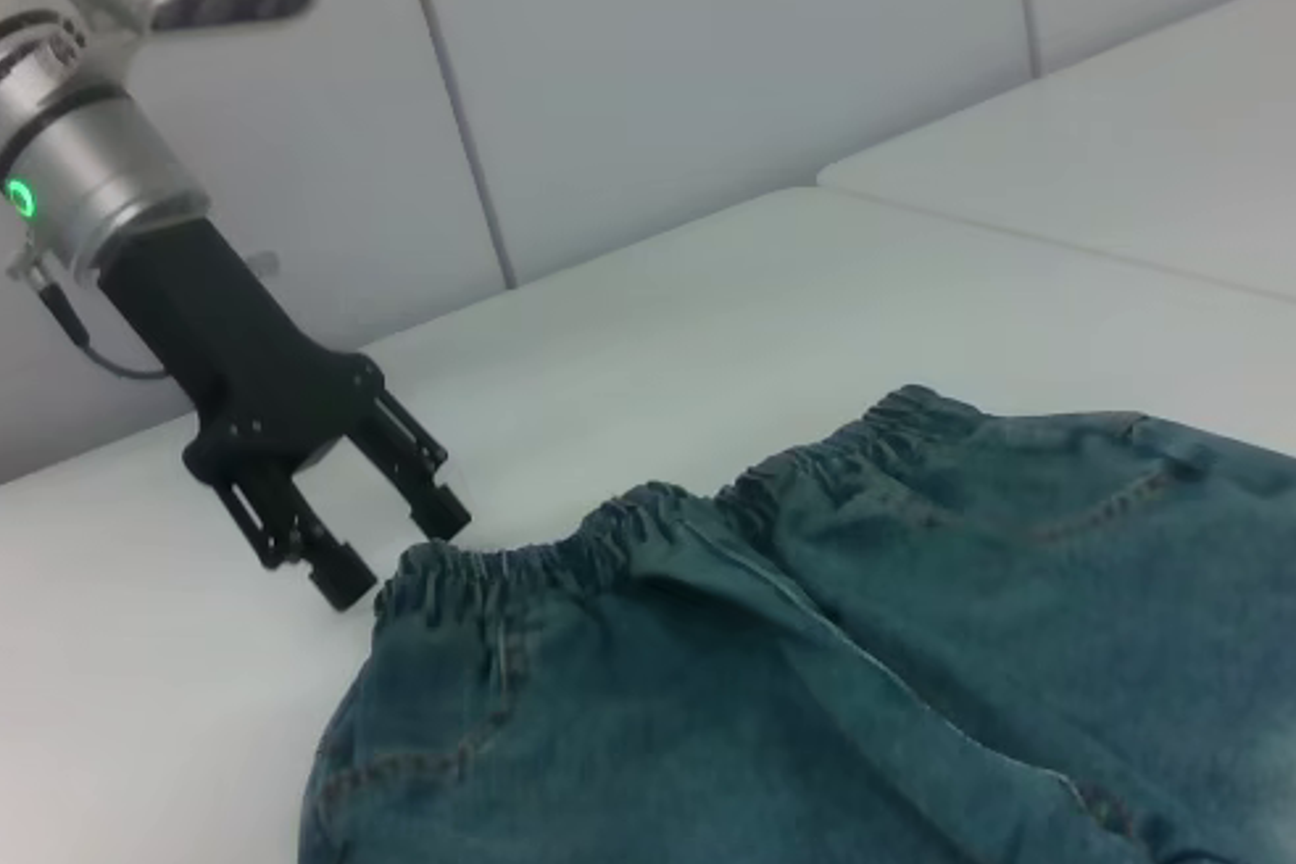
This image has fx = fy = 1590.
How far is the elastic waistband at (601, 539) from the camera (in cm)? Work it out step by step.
Real size ≈ 24.7 cm
Edges: (378, 612), (987, 414)
Apparent size = sqrt((987 - 378)^2 + (612 - 414)^2) = 640 px
Distance from the camera = focal length * real size / apparent size = 1590 * 24.7 / 640 = 61.4 cm
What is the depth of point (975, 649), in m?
0.489
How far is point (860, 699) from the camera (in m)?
0.473
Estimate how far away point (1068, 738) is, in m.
0.440
